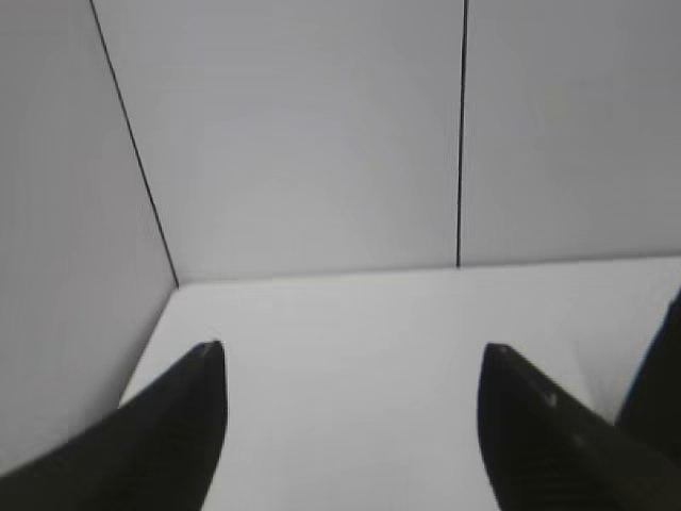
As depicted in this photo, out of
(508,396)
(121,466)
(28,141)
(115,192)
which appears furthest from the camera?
(115,192)

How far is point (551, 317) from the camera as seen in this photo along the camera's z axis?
65.1cm

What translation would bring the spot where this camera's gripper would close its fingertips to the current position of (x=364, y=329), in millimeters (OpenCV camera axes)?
(29, 88, 561)

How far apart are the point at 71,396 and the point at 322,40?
1.525 ft

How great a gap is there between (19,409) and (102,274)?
17.6cm

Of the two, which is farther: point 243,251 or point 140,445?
point 243,251

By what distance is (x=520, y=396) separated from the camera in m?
0.094

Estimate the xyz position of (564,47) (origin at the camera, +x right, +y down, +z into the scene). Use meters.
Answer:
(0.251, -0.214, 0.593)

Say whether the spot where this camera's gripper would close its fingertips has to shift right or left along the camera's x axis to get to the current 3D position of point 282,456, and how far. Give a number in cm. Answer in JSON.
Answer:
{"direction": "left", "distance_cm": 6.0}

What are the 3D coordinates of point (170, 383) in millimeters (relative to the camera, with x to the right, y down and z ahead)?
(-31, 26, 95)

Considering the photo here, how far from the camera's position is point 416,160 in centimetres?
66.8

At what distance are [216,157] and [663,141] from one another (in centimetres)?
55.3

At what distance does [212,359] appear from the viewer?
0.353 feet

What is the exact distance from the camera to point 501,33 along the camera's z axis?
0.590 metres

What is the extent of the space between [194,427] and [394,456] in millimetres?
450

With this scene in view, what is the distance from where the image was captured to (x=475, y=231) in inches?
28.01

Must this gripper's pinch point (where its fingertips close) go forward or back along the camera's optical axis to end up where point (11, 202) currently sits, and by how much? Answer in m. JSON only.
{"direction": "forward", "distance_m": 0.344}

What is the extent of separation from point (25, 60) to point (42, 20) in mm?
56

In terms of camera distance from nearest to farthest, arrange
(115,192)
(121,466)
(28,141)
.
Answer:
(121,466)
(28,141)
(115,192)

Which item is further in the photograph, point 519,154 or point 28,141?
point 519,154

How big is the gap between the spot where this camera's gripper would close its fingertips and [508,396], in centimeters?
3.6

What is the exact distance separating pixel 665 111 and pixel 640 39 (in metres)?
0.093

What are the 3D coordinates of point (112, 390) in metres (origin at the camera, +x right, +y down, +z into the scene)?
(-0.260, 0.173, 0.600)

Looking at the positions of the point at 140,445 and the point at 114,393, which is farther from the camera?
the point at 114,393

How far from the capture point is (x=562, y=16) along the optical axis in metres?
0.578

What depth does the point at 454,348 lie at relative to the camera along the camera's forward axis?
0.626 meters

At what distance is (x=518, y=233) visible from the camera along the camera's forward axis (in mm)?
710
